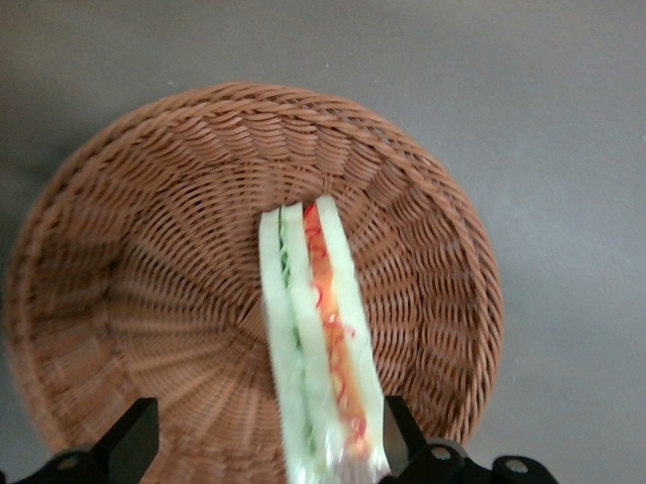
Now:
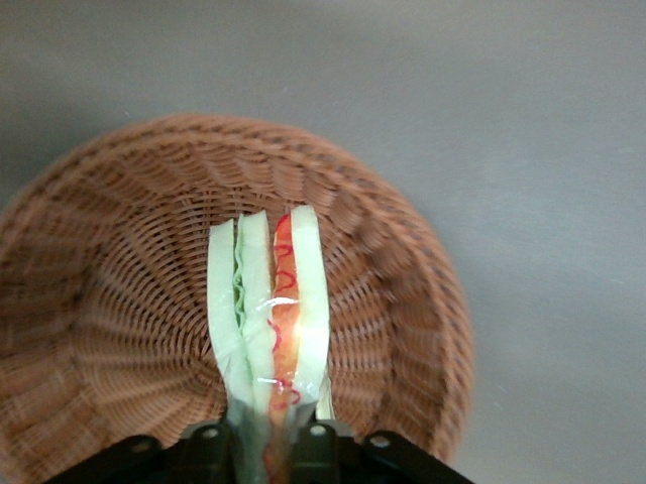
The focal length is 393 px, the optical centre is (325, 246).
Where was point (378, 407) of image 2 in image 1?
[402, 376]
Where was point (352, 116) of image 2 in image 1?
[390, 95]
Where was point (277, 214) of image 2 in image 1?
[316, 186]
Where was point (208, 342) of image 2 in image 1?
[245, 311]
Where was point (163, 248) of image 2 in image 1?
[203, 217]
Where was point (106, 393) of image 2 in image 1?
[139, 359]
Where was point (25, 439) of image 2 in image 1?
[64, 400]
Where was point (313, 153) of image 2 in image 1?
[363, 126]
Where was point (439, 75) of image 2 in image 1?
[473, 59]
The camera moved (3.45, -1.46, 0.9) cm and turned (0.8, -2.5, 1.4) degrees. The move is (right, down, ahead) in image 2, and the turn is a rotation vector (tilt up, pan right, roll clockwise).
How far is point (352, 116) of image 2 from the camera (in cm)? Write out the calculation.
Match in image 1: (390, 95)
Lens distortion: small
Without the rotation = (390, 95) rotated by (-0.8, 2.5, -1.4) degrees = (404, 98)
Disparity in x = 404 − 352 = 52 px
Pixels from centre = 404 − 325 = 79 px
Depth = (focal length × move right − pixels from centre × move ahead) ÷ disparity = (393 × 3.45 − 79 × 0.9) ÷ 52 = (1355.85 − 71.1) ÷ 52 = 1284.75 ÷ 52 = 24.7 cm
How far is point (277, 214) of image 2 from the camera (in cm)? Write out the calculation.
Match in image 1: (316, 186)
Lens distortion: small
Without the rotation = (316, 186) rotated by (-0.8, 2.5, -1.4) degrees = (332, 192)
Disparity in x = 332 − 277 = 55 px
Pixels from centre = 332 − 325 = 7 px
Depth = (focal length × move right − pixels from centre × move ahead) ÷ disparity = (393 × 3.45 − 7 × 0.9) ÷ 55 = (1355.85 − 6.3) ÷ 55 = 1349.55 ÷ 55 = 24.5 cm
